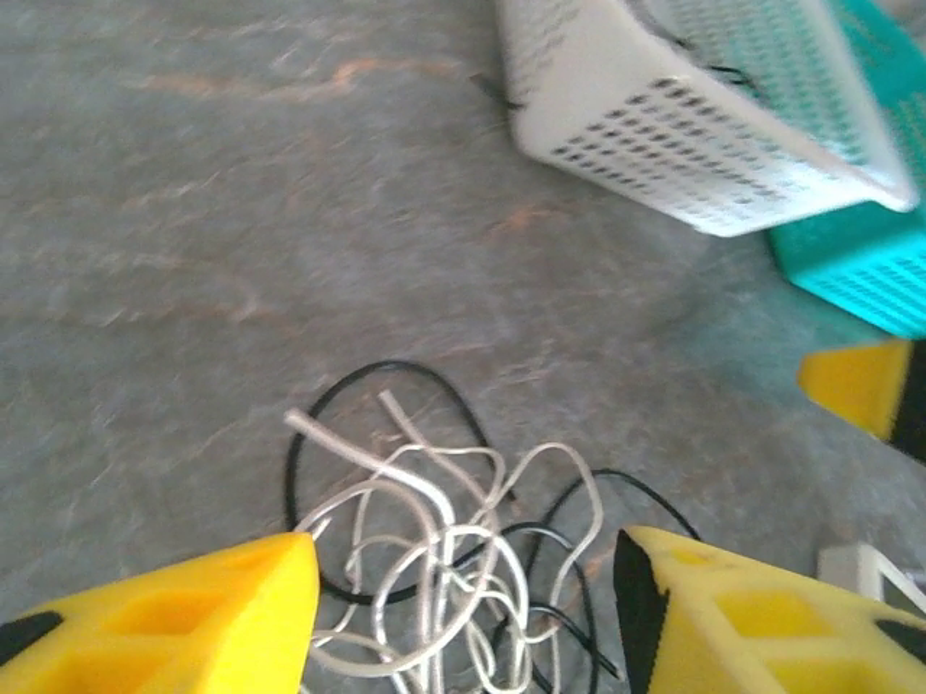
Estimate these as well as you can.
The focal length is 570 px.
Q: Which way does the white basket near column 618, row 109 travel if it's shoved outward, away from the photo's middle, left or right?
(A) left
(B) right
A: B
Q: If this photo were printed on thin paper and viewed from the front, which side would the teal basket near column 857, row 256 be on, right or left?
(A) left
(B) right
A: B
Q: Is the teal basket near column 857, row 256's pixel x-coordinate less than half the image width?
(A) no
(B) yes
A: A
